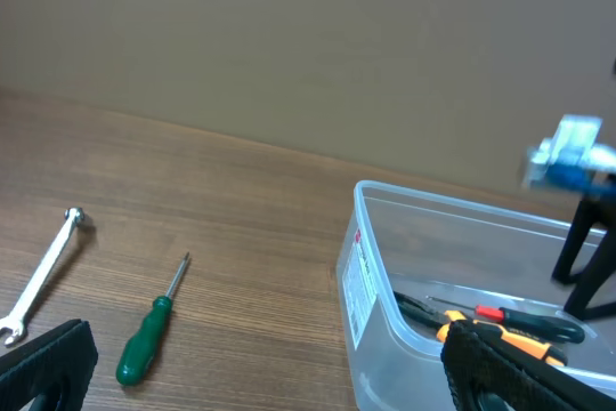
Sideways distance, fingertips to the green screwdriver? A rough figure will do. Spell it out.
Left by nine centimetres
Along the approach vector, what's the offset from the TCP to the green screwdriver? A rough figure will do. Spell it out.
Eleven centimetres
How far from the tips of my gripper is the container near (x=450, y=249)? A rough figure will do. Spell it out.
Thirty-three centimetres
